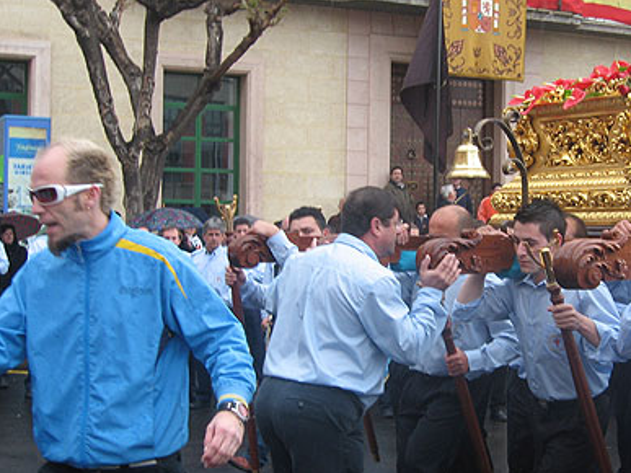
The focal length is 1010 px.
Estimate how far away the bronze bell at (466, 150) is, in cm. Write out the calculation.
Edges: (468, 127), (468, 179)
Real size ≈ 36.0 cm
Size in the image = 179 - 127 = 52 px
Depth = focal length · real size / size in the image = 1010 · 36.0 / 52 = 699.2 cm
